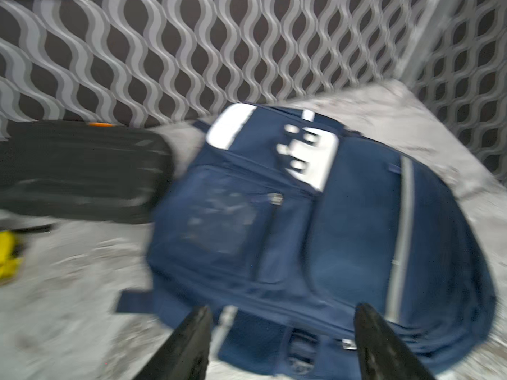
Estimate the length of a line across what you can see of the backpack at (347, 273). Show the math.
Real size ≈ 40.4 cm
Edge pixels: (170, 188), (484, 339)
Apparent size = sqrt((484 - 170)^2 + (339 - 188)^2) = 348 px
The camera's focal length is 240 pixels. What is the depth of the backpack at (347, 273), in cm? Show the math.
Depth = focal length * real size / apparent size = 240 * 40.4 / 348 = 27.9 cm
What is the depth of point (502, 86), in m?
0.506
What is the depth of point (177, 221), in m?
0.307
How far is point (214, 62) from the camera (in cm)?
46.4
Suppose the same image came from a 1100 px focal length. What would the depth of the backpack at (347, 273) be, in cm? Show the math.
Depth = focal length * real size / apparent size = 1100 * 40.4 / 348 = 127.7 cm
